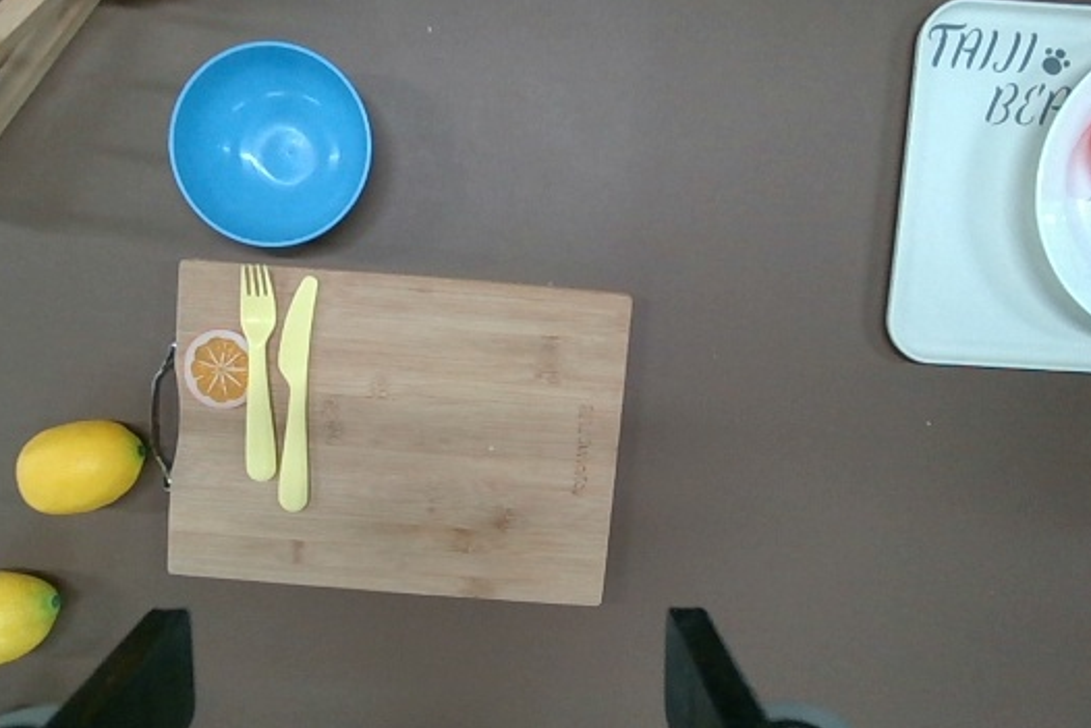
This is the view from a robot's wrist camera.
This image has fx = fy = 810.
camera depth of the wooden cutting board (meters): 0.593
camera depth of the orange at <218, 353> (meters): 0.584
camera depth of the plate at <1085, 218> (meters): 0.602
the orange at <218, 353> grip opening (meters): 0.048
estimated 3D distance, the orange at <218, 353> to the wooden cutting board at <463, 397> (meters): 0.181
